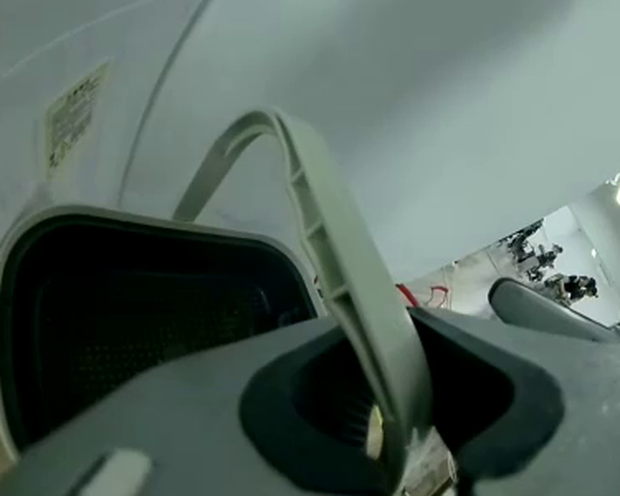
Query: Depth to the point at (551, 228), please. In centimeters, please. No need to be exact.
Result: 329cm
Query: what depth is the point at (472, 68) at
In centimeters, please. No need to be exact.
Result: 22cm
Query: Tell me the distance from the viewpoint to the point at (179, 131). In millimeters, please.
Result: 341mm
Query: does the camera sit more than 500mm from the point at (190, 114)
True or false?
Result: false
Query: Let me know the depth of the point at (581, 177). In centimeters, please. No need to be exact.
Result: 40cm
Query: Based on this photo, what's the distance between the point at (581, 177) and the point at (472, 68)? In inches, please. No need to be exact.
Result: 22in
